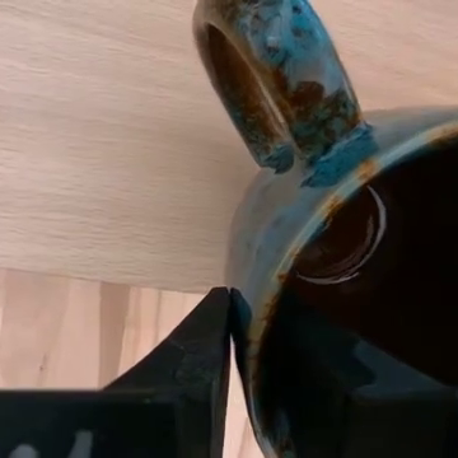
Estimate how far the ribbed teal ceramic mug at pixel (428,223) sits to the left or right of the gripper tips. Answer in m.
0.063 metres right.

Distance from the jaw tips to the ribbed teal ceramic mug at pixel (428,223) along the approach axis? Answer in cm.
3.9 centimetres.

